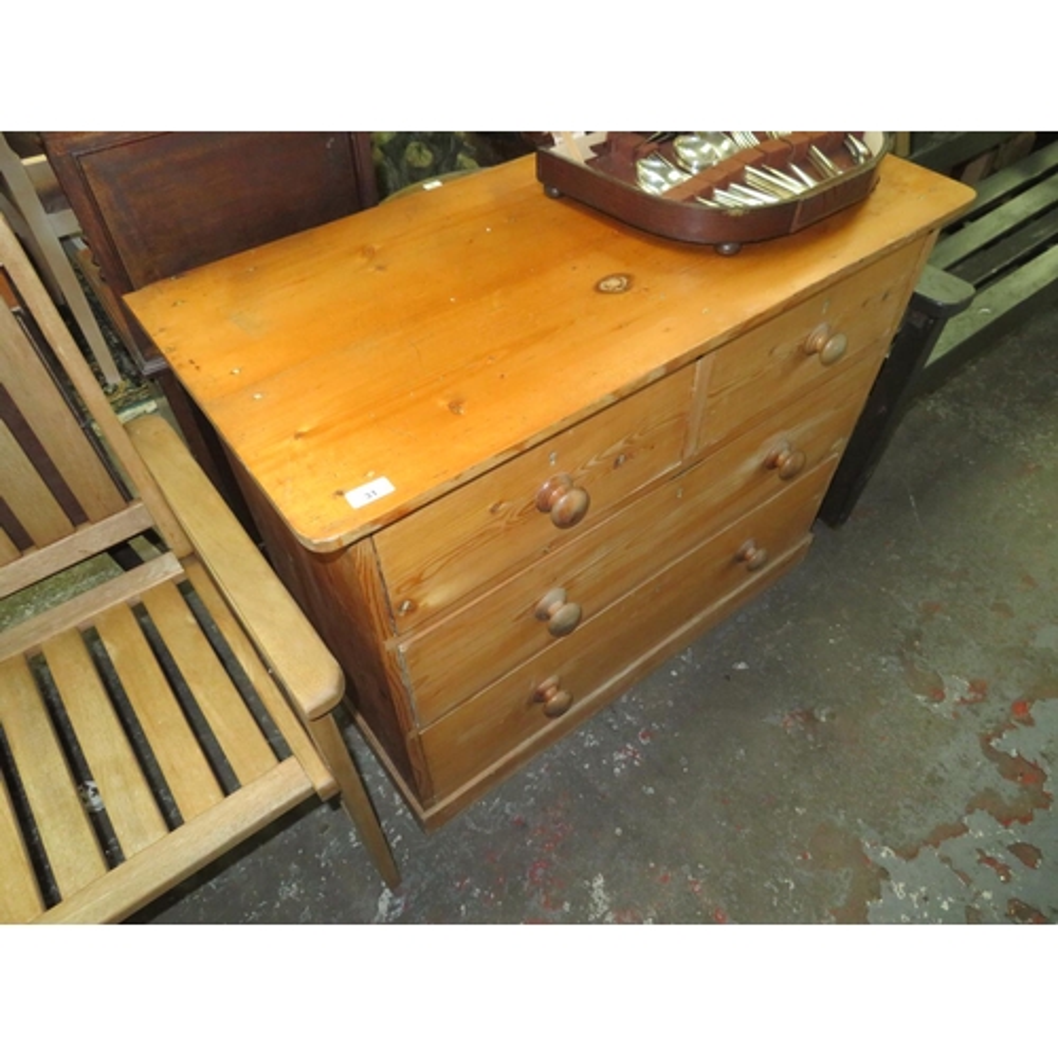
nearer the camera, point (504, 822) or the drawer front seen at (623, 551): the drawer front seen at (623, 551)
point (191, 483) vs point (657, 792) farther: point (657, 792)
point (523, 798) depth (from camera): 144 centimeters
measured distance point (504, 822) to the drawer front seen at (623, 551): 47 centimeters
